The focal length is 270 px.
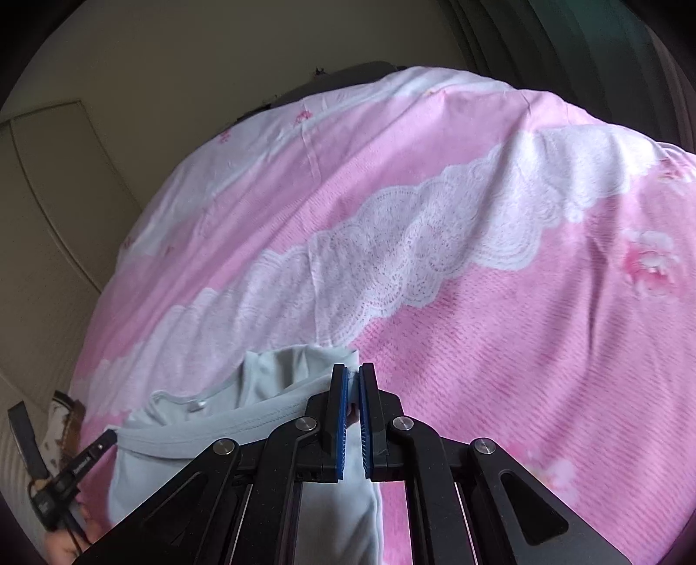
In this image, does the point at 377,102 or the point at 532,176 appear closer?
the point at 532,176

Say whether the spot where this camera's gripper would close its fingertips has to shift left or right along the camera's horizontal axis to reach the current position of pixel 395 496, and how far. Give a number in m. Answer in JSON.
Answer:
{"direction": "right", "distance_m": 0.023}

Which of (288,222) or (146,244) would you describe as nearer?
(288,222)

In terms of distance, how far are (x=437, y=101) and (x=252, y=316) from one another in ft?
1.329

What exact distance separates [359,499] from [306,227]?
0.243 meters

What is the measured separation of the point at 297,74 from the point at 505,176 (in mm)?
1959

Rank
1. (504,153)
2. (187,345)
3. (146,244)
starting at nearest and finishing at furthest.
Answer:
(504,153) → (187,345) → (146,244)

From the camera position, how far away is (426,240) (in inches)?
7.96

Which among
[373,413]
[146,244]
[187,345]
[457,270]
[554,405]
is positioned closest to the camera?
[373,413]

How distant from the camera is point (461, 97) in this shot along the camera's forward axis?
315 mm

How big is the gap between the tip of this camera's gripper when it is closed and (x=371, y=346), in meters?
0.052

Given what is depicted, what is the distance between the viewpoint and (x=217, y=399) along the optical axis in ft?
0.712

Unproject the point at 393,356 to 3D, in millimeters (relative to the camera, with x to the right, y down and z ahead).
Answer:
(27, 37, 170)

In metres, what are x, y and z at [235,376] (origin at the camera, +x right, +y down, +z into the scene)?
(-0.106, 0.071, 0.222)

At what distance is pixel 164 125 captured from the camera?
1.340 m

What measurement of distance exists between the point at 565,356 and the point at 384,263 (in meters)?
0.147

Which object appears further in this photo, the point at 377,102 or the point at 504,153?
the point at 377,102

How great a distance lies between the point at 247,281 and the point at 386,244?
0.145 metres

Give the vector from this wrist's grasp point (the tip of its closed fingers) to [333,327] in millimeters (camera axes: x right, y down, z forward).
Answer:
(-14, -14, 71)

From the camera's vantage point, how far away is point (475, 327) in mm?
154

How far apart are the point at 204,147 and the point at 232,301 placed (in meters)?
0.604

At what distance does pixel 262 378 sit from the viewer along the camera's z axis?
0.198 meters

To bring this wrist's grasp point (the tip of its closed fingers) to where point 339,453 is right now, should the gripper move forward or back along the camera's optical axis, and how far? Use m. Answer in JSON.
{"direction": "back", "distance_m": 0.062}

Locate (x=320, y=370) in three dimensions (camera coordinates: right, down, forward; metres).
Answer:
(-0.019, 0.045, 0.162)

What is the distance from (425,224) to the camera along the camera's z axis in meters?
0.209

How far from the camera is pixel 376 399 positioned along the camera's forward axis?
0.294ft

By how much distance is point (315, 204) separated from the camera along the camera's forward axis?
268 millimetres
